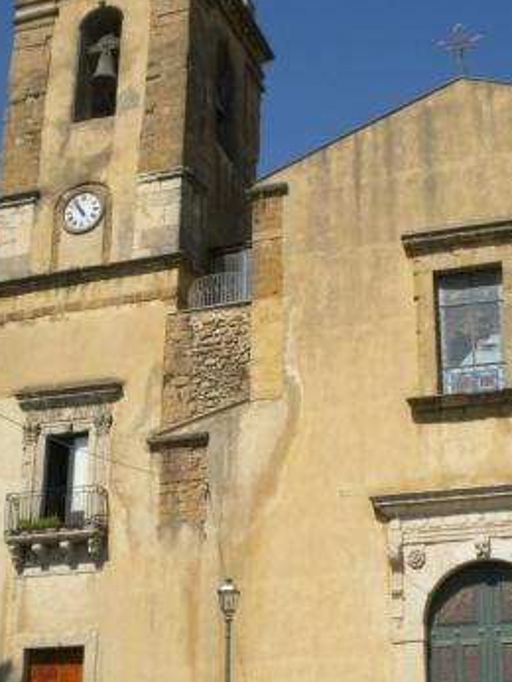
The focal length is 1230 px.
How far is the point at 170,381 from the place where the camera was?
756 inches

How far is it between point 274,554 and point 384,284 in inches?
165

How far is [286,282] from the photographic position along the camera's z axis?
18458 millimetres

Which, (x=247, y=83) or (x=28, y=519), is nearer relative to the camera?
(x=28, y=519)

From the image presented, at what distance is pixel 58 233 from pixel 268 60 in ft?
24.9

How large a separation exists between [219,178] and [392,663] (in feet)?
34.0

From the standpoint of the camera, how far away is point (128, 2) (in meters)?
23.3

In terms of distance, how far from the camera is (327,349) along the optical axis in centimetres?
1775

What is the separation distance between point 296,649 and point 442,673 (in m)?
1.97

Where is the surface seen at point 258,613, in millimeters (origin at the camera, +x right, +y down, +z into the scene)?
(38, 3735, 16663)

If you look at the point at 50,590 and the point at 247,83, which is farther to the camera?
the point at 247,83

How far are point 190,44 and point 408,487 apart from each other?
9.85 meters

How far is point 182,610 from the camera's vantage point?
1736cm

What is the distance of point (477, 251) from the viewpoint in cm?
1735

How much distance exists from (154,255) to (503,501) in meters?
7.43

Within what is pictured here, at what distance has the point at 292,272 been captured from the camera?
18461 millimetres

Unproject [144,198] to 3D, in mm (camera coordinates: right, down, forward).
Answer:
(-1887, -2422, 21066)

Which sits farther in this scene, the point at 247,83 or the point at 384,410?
the point at 247,83

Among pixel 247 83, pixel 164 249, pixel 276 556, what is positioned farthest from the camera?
pixel 247 83

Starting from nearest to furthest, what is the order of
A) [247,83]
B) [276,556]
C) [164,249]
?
[276,556]
[164,249]
[247,83]

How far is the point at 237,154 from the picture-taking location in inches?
959

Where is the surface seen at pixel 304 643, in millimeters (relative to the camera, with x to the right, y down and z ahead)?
(643, 4047, 16249)

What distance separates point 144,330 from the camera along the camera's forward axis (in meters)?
19.8
